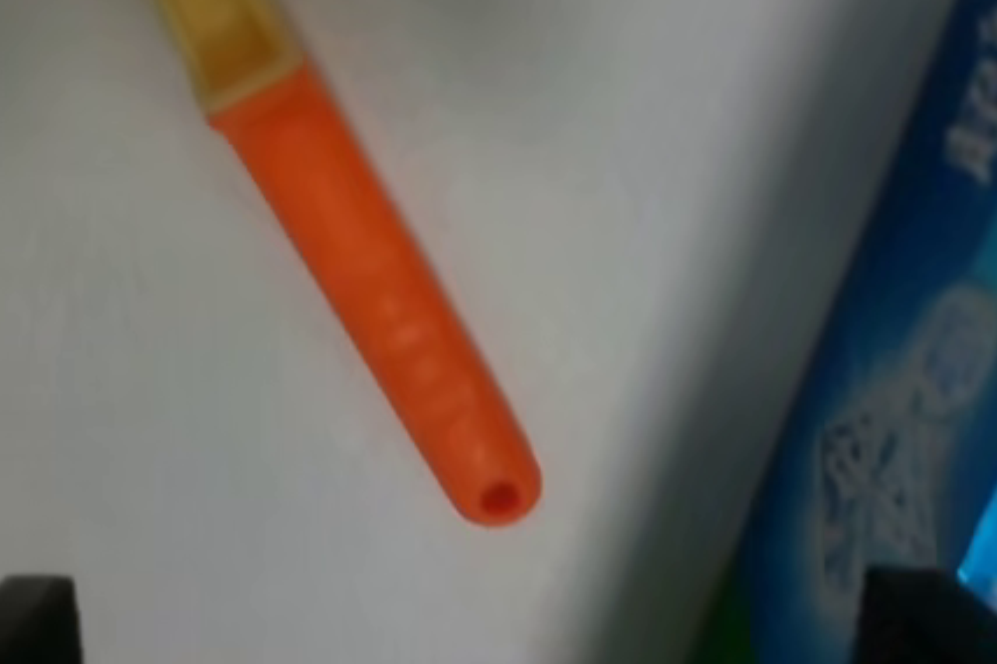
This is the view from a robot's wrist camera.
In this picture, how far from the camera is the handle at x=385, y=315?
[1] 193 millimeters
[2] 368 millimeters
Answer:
1
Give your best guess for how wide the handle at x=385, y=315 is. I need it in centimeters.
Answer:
1.4 centimeters
